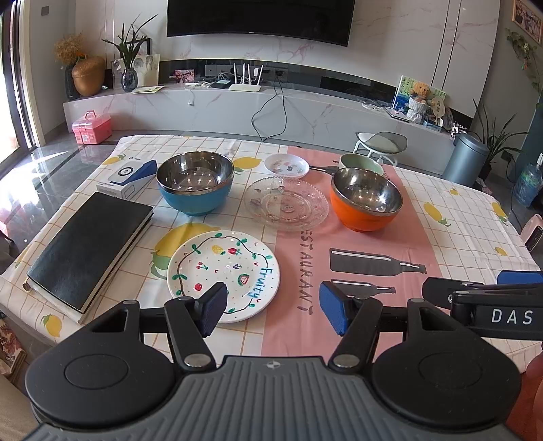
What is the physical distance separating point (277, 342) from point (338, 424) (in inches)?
9.56

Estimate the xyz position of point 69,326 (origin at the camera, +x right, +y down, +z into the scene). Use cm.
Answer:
(-26.0, 12.7, 22.7)

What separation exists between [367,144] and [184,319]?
54.54 inches

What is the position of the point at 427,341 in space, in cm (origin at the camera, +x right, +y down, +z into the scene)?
(4.7, 3.5, 6.1)

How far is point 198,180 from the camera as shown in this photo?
0.403m

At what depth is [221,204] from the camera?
0.399 meters

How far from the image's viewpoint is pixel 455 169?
1330 mm

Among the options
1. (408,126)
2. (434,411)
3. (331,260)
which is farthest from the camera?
(408,126)

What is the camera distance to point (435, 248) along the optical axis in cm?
40.0

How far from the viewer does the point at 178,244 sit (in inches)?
14.00

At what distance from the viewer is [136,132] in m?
1.547

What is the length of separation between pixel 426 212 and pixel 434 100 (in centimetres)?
146.8

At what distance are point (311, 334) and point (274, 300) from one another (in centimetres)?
6.3

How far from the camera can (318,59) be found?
4.561 feet

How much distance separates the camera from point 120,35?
121.0 cm

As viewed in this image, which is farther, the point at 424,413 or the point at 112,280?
the point at 112,280

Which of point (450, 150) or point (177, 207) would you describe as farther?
point (450, 150)

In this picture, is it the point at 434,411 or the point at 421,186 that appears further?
the point at 421,186

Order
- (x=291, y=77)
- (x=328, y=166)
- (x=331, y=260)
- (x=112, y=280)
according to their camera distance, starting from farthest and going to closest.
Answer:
(x=291, y=77) > (x=328, y=166) > (x=331, y=260) > (x=112, y=280)

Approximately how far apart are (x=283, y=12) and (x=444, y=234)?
4.930 feet

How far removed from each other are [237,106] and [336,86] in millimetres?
692

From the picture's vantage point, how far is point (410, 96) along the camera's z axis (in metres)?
1.405

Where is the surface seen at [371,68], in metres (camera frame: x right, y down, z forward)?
(0.667, -1.065, 1.362)
